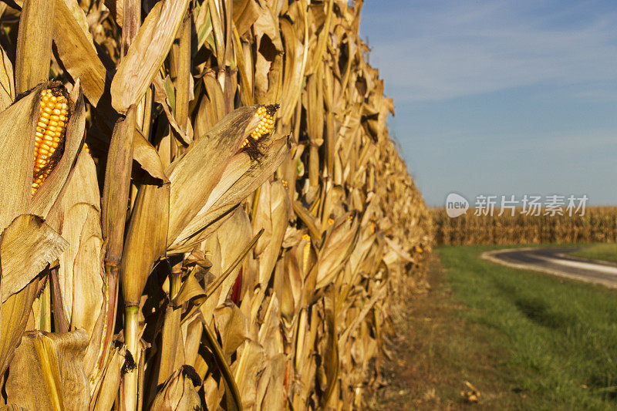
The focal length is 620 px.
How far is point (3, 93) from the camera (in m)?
0.623
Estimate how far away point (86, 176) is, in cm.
69.9
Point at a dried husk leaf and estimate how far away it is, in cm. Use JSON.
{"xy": [82, 254], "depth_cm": 69.7}
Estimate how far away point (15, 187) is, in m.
0.604
